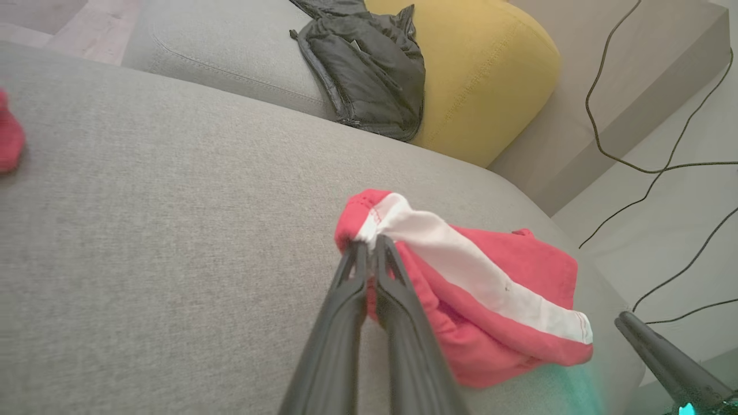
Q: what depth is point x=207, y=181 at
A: Approx. 20.2 centimetres
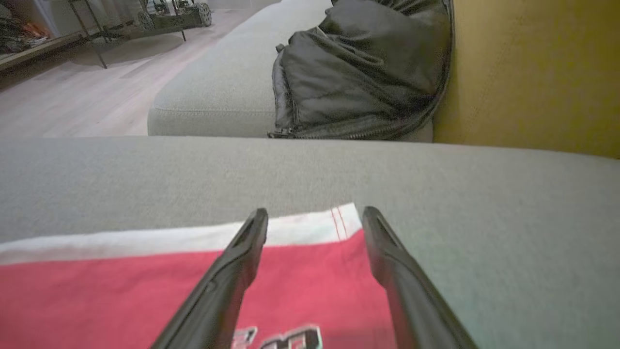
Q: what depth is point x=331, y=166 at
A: Approx. 23.9 centimetres
